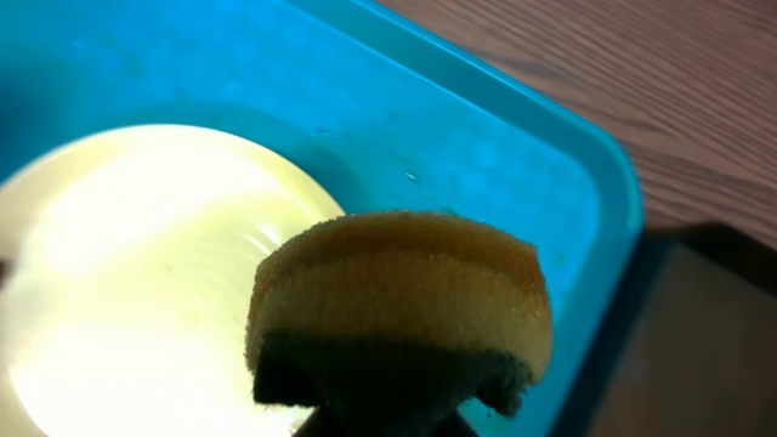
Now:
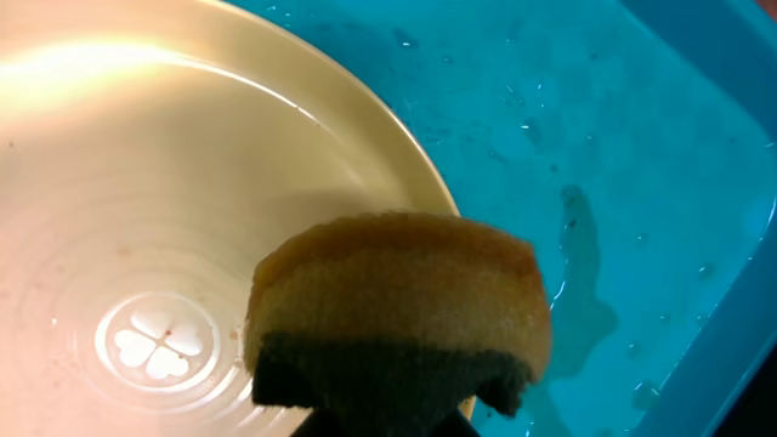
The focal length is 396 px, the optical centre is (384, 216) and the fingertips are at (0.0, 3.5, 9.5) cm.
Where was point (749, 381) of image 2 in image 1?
[603, 317]
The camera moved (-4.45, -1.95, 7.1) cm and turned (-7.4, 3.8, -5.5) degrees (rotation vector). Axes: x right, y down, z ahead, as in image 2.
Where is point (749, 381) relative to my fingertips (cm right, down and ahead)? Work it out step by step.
Match in image 1: (603, 317)
Lens distortion: small
Corrected for the turn = (603, 317) rotated by (7.4, -3.8, 5.5) degrees = (557, 280)
Shift in x = 557 − 749 = -192 px
Pixels from centre = 557 − 384 = 173 px
Depth = (focal length × move right − pixels from centre × move ahead) / shift = (396 × (-4.45) − 173 × 7.1) / (-192) = (-1762.2 − 1228.3) / (-192) = -2990.5 / (-192) = 15.6 cm
Right of the camera ≈ 14.5 cm
Down from the camera ≈ 6.6 cm
From the fingertips = (right, down, depth) − fingertips = (14.5, 6.6, 15.6) − (0.0, 3.5, 9.5) = (14.5, 3.1, 6.1) cm
If I closed now, would that point be between the fingertips? no
